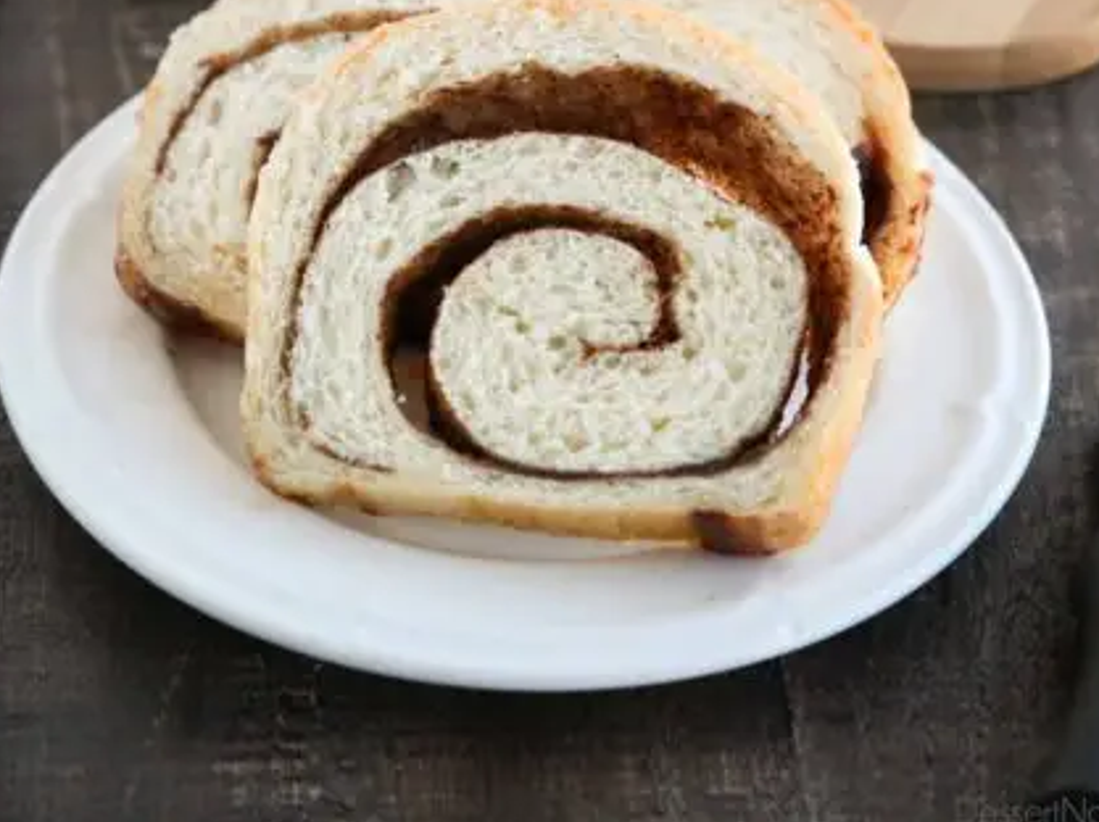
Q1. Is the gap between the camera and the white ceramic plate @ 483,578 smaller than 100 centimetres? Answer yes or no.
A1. yes

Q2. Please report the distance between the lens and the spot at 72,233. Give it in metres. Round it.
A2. 0.70

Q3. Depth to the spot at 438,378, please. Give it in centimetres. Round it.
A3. 65

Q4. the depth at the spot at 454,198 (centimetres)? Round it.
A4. 66

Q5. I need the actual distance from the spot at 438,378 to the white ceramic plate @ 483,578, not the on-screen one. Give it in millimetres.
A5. 41

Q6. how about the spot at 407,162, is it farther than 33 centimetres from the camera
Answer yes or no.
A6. yes

